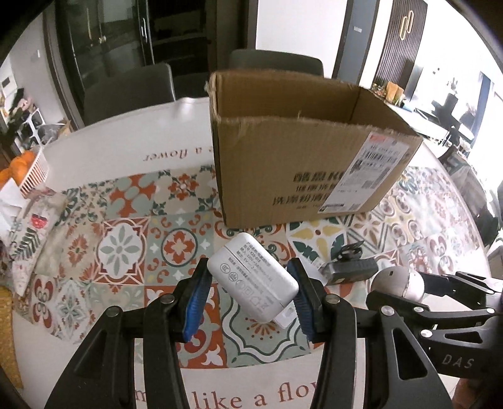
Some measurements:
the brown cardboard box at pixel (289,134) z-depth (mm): 129
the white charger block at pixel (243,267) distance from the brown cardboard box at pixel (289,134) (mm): 97
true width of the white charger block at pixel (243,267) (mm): 27
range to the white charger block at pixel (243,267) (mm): 89
